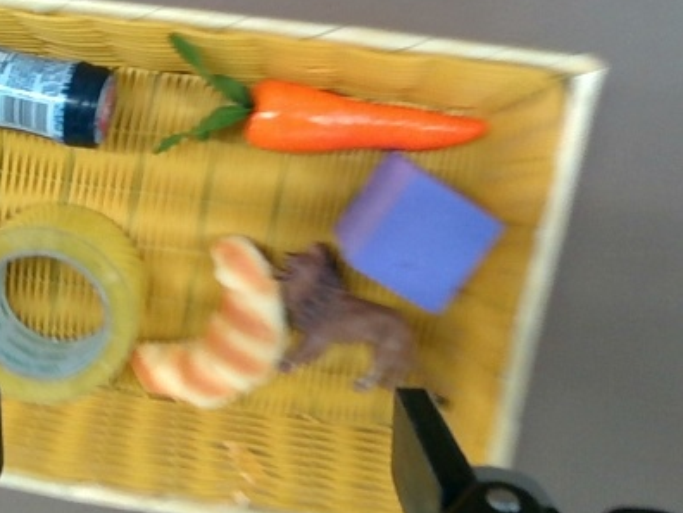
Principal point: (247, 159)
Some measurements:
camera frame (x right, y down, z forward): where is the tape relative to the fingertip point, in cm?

-11.6, 6.7, 24.1

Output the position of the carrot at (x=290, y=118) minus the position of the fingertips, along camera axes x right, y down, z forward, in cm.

3.5, -8.3, 21.2

